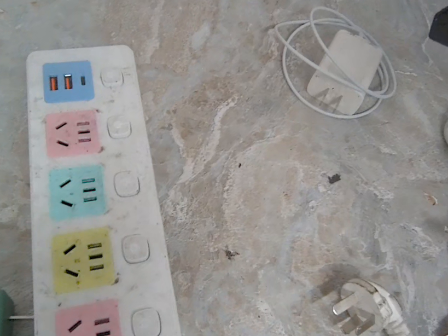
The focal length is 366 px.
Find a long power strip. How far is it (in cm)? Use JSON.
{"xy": [154, 208], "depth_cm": 23.5}
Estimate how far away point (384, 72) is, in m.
0.345
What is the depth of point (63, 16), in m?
0.330
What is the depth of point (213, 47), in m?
0.338
